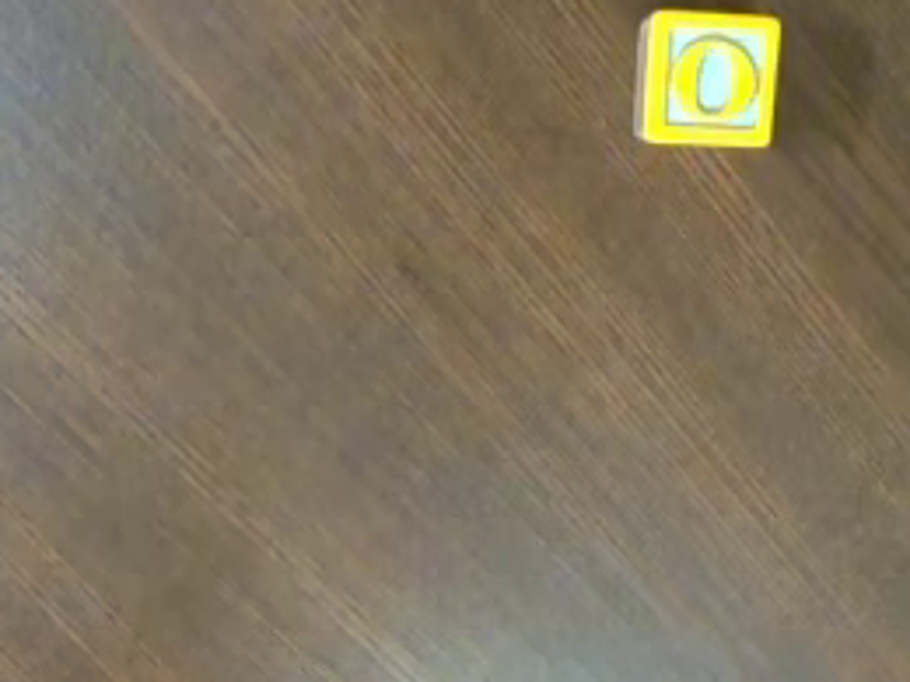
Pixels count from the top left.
Does the yellow block @ (712, 54) measure wider than 7.5cm across? Reply YES or NO.
Answer: NO.
